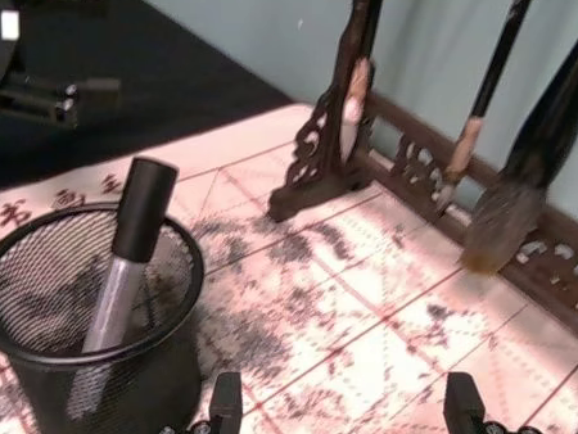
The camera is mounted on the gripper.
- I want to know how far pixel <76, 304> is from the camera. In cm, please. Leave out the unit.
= 30.7
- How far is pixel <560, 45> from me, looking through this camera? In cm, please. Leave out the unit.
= 32.4
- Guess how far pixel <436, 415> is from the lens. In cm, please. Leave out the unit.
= 27.5
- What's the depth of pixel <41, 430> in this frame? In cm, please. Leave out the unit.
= 23.4
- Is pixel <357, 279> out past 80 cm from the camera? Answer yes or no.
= No
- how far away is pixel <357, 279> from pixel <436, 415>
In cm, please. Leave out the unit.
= 10.6
